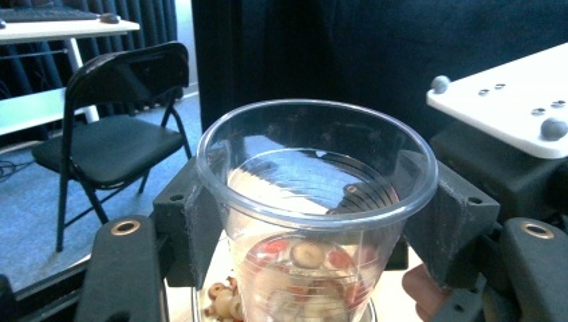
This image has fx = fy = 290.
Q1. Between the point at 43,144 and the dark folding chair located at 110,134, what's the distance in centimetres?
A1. 20.1 cm

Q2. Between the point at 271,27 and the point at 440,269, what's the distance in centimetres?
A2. 140.3 cm

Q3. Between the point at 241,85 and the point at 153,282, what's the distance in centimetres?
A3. 141.2 cm

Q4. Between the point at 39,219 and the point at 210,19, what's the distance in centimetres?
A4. 114.6 cm

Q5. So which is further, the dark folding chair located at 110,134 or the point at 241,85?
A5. the point at 241,85

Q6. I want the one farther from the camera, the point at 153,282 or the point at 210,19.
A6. the point at 210,19

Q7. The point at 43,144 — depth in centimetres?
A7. 96.7 cm

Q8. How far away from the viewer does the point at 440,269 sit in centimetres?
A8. 7.9 cm

